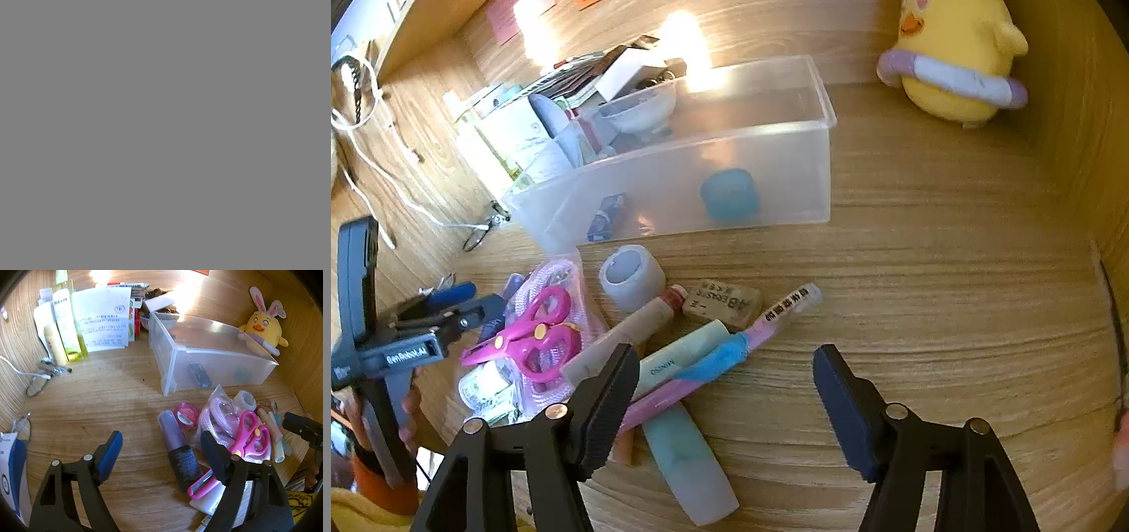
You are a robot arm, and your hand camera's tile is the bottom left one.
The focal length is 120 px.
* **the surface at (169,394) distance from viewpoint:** 17.8 centimeters
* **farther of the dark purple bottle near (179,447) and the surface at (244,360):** the surface at (244,360)
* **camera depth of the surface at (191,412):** 15.1 centimeters
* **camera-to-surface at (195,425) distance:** 14.2 centimeters
